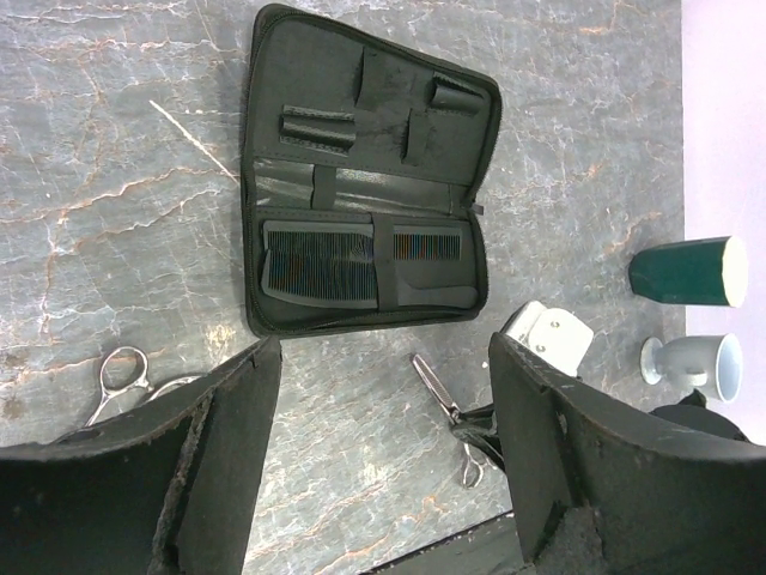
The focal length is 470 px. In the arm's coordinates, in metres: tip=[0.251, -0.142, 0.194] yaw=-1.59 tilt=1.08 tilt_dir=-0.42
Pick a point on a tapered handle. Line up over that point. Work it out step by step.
Tapered handle: pixel (437, 295)
Where the gripper would land: (215, 335)
Offset right in the picture ≈ 0.180 m
Offset up in the picture ≈ 0.029 m
Picture right, in the arm's axes = (cos(yaw), sin(yaw)) = (cos(-1.59), sin(-1.59)) = (-0.019, -1.000)
Picture up, in the arm's axes = (-sin(yaw), cos(yaw)) = (1.000, -0.019)
Move = offset right × picture right + offset up × picture up = 0.180 × (-0.019, -1.000) + 0.029 × (1.000, -0.019) = (0.026, -0.181) m
Goal = tip + move = (0.251, -0.142) + (0.026, -0.181) = (0.277, -0.323) m
Length of the move = √(0.026² + (-0.181)²) = 0.183 m
Lined up already (within 0.02 m)? 0.183 ≥ 0.02, so no
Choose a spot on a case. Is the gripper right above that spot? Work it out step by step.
Case: pixel (360, 108)
Where the gripper would land: (215, 335)
Offset right in the picture ≈ 0.091 m
Offset up in the picture ≈ 0.161 m
Picture right, in the arm's axes = (cos(yaw), sin(yaw)) = (cos(-1.59), sin(-1.59)) = (-0.019, -1.000)
Picture up, in the arm's axes = (-sin(yaw), cos(yaw)) = (1.000, -0.019)
Move = offset right × picture right + offset up × picture up = 0.091 × (-0.019, -1.000) + 0.161 × (1.000, -0.019) = (0.159, -0.094) m
Goal = tip + move = (0.251, -0.142) + (0.159, -0.094) = (0.410, -0.236) m
Length of the move = √(0.159² + (-0.094)²) = 0.185 m
Lined up (within 0.02 m)? 0.185 ≥ 0.02, so no
